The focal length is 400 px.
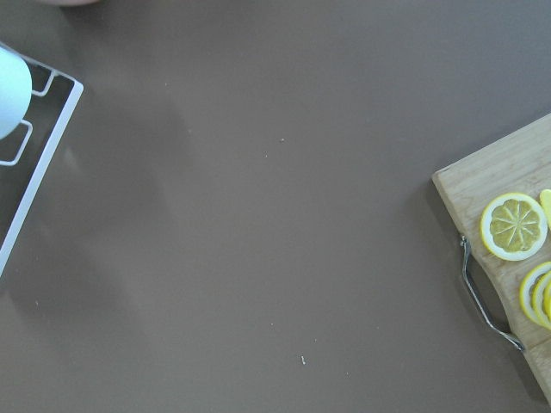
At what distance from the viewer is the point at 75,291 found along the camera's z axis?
38.9 centimetres

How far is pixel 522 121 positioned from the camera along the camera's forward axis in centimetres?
37.4

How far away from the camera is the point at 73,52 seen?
0.40 m

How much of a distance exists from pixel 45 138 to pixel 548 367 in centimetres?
51.5

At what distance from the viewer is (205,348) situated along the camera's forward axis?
0.38 m

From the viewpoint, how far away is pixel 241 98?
15.29 inches

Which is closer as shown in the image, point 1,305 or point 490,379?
point 490,379

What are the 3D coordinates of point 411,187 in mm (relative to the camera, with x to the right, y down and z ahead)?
(128, -20, 377)

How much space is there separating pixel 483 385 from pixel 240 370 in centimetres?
22.4

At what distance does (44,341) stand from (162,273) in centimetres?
13.4

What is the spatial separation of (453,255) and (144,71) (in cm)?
34.5

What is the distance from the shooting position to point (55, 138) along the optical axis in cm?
39.5

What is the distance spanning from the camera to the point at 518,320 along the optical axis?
35.3cm

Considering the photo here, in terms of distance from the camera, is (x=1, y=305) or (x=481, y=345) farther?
(x=1, y=305)

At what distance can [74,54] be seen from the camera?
0.40 meters

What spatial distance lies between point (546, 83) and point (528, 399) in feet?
0.96

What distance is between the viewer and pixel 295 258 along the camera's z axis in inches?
14.94

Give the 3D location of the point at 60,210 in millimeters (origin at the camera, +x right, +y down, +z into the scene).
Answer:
(-212, 1, 394)

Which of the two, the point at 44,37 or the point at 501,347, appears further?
the point at 44,37

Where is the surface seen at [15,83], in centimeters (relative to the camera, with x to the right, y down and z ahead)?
(-19.6, -9.5, 30.1)

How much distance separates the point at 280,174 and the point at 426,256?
157mm
